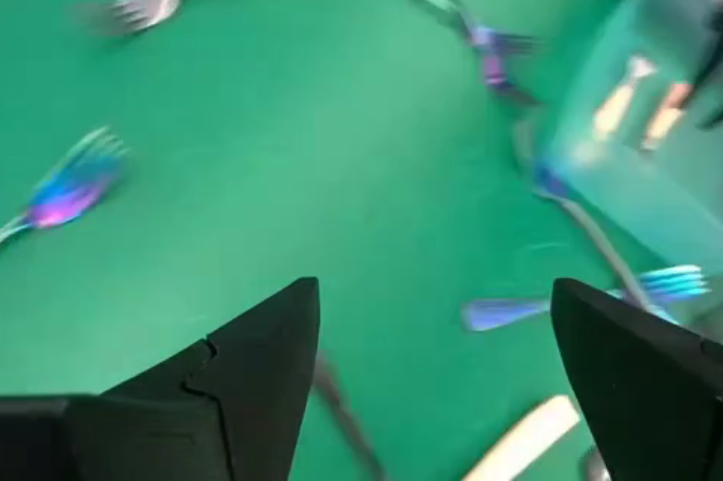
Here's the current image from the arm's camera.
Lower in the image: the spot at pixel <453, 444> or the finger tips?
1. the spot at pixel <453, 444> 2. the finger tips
1
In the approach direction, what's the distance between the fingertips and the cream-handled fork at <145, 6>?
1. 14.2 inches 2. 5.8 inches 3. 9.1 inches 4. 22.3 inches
3
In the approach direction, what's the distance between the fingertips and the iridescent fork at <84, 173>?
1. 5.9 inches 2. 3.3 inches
1
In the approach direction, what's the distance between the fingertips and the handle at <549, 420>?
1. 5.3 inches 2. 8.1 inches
1
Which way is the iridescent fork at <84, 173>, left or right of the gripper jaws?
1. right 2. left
2
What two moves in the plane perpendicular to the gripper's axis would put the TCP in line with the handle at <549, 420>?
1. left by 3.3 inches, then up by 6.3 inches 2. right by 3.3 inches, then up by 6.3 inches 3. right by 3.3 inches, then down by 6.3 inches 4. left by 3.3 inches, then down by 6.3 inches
3
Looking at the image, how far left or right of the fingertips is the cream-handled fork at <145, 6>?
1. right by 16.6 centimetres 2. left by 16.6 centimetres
2
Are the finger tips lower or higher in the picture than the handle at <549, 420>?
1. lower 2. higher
2
